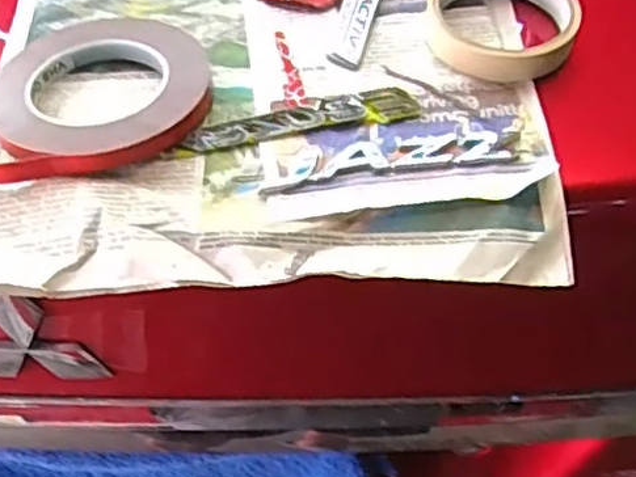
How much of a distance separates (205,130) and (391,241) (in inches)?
4.98

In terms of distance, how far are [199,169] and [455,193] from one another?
136mm

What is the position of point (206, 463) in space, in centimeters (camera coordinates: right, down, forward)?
(-8.6, 17.3, 59.7)

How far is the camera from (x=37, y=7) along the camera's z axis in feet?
1.779

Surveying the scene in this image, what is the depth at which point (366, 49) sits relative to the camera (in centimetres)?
50.3

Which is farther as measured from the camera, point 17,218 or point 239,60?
point 239,60

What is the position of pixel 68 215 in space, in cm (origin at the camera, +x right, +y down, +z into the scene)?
(-12.9, -1.1, 41.0)

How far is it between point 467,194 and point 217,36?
0.653 ft

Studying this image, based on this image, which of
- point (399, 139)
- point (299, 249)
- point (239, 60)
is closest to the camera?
point (299, 249)

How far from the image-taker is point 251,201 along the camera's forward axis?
0.418 metres

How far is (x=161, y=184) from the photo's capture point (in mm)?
426

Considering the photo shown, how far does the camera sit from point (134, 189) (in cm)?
42.2

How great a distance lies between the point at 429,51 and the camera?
0.498m

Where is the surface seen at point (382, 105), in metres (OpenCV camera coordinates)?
(0.036, -0.074, 0.459)

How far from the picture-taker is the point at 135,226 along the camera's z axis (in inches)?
15.96

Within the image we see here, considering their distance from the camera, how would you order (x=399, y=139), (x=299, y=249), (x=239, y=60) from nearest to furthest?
(x=299, y=249), (x=399, y=139), (x=239, y=60)

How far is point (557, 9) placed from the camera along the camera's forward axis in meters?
0.514

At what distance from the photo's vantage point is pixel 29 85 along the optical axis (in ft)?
1.542

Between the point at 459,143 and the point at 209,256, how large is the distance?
0.496 feet

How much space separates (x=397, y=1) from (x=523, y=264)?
21.3cm

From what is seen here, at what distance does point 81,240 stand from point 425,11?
25.4cm

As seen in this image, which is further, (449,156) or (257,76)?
(257,76)

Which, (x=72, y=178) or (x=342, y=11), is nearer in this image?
(x=72, y=178)
